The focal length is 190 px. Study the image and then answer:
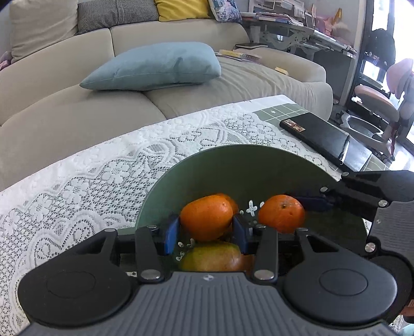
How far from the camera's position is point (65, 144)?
1.141 feet

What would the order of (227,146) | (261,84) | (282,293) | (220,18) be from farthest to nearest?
(220,18) > (261,84) > (227,146) > (282,293)

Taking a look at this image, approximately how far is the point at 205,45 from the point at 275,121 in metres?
0.47

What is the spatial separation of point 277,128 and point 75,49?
1.03m

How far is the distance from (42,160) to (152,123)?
11.04 inches

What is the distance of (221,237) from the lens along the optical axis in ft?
0.50

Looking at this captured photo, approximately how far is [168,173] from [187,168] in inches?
0.91

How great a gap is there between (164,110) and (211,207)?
435 mm

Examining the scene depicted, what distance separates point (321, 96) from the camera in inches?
33.74

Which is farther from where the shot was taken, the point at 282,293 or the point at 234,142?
the point at 234,142

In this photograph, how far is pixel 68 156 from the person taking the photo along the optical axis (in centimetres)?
32.1

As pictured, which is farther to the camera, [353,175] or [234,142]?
[234,142]

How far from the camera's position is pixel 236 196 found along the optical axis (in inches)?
9.17

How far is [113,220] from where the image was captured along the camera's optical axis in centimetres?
22.3

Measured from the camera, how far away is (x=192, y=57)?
0.51m

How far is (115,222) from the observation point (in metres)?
0.22

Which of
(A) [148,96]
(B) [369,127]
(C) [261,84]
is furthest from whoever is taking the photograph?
(B) [369,127]

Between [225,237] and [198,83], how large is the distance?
0.54m

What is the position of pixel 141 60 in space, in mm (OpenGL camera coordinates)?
(-205, 345, -496)

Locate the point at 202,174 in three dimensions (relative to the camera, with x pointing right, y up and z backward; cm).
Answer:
(-0.6, -0.1, -19.9)

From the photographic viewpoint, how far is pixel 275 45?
49.04 inches

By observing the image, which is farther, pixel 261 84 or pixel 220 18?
pixel 220 18

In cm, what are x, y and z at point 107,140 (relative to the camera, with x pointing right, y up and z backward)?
(-21.5, 7.0, -36.7)
